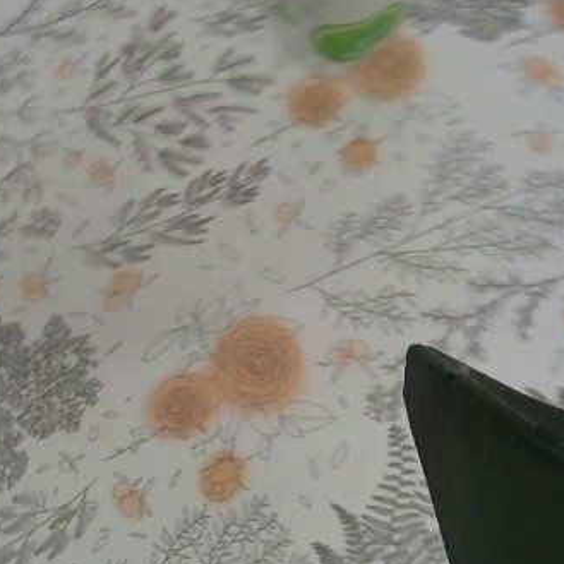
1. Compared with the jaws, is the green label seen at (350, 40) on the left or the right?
Right
